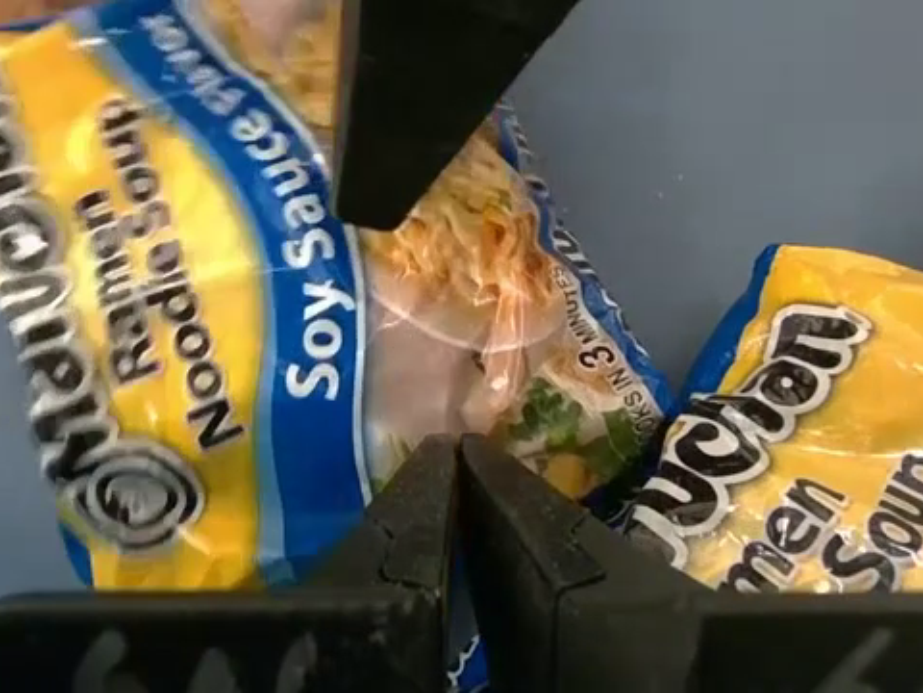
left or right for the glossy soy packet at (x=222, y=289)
Compared with the jaws, the glossy soy packet at (x=222, y=289) is off to the left.
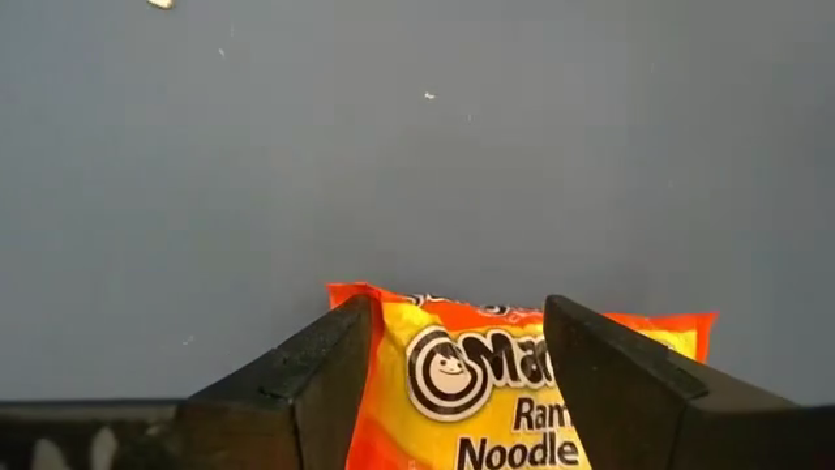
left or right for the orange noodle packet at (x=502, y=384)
Compared with the jaws, the orange noodle packet at (x=502, y=384) is off to the right.
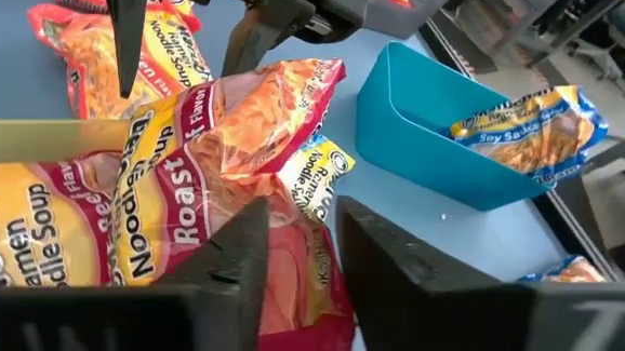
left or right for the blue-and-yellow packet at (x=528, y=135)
Compared with the jaws, the blue-and-yellow packet at (x=528, y=135) is off to the right.
